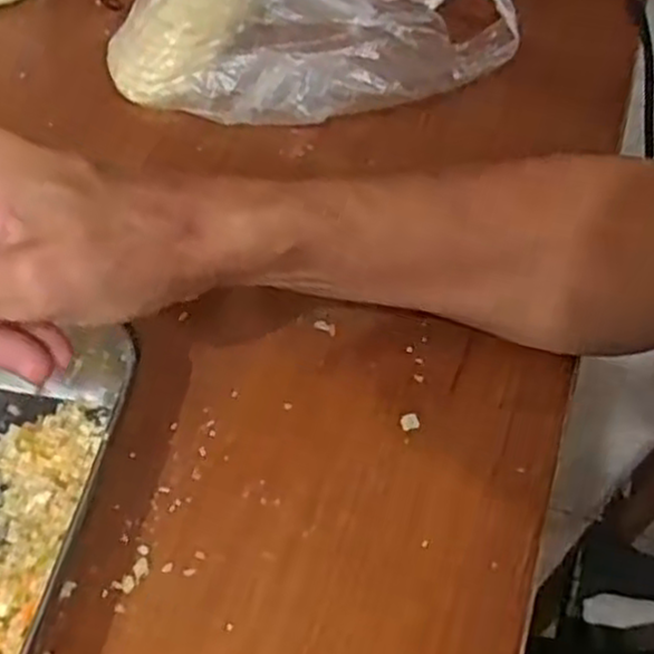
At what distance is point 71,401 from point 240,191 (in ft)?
0.475

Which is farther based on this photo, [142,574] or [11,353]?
[142,574]

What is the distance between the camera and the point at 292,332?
40.5cm

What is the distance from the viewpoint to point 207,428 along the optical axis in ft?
1.225

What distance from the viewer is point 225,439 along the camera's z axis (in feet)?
1.218

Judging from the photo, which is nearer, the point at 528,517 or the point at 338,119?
the point at 528,517

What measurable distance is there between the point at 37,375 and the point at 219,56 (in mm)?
262

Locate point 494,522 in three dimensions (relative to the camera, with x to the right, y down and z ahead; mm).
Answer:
(70, 81, 350)

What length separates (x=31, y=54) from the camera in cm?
56.4

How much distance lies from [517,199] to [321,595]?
179 mm

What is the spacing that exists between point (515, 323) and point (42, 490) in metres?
0.212

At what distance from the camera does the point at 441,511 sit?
1.156ft

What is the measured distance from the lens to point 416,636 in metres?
0.324

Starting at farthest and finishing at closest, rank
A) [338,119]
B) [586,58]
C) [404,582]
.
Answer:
[586,58], [338,119], [404,582]

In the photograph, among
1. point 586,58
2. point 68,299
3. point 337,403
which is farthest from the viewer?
point 586,58

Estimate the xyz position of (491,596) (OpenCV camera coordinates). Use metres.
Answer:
(0.065, 0.106, 0.334)

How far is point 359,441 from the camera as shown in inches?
14.62

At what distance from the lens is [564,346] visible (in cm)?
37.5

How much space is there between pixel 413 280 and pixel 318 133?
17.8cm

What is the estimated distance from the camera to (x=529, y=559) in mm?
343

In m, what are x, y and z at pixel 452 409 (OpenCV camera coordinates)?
(0.057, 0.037, 0.380)

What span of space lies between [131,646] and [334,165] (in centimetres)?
30.5

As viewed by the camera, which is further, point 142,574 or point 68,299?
point 142,574
